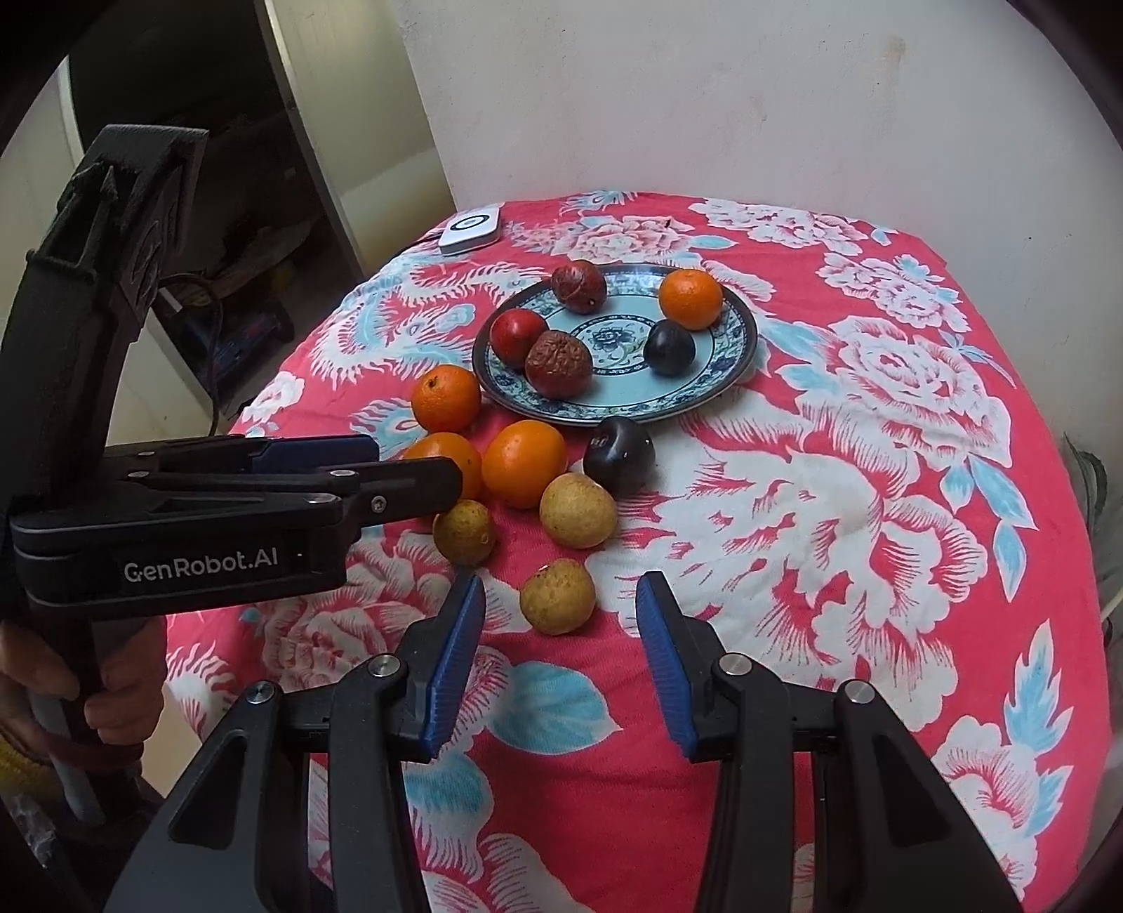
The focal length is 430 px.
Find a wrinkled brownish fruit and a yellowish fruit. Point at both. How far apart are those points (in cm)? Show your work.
Wrinkled brownish fruit: pixel (559, 362), depth ≈ 18.2 cm
Yellowish fruit: pixel (559, 597), depth ≈ 12.5 cm
Difference across the image ≈ 8.4 cm
Depth difference = 18.2 − 12.5 = 5.7 cm
Straight-line distance = √(difference across the image² + depth difference²) = √(8.4² + 5.7²) = 10.2 cm
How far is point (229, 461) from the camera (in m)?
0.127
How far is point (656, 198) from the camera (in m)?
0.380
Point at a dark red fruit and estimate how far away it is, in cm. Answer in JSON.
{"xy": [516, 328], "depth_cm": 20.0}
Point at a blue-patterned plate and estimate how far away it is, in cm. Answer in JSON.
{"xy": [625, 388], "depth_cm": 19.8}
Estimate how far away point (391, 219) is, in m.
1.310
